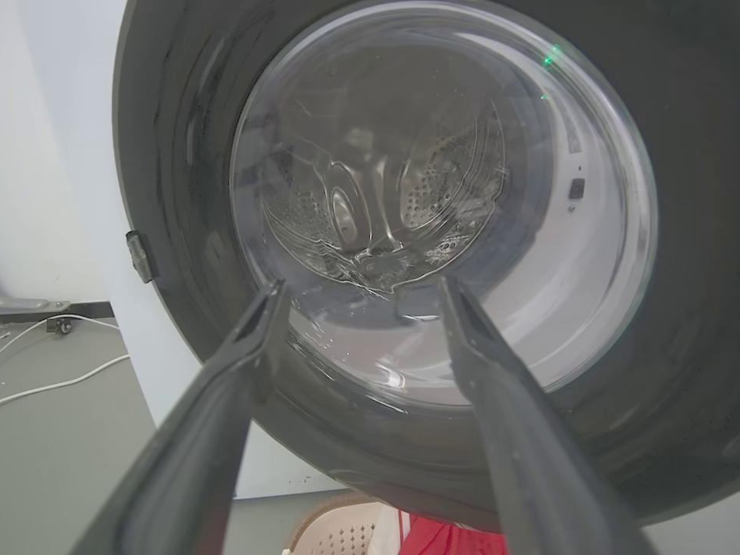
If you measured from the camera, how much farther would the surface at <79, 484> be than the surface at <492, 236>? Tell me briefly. About 186 mm.
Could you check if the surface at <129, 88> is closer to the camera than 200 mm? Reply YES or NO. NO
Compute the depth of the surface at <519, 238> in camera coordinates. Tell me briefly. Its depth is about 429 mm.
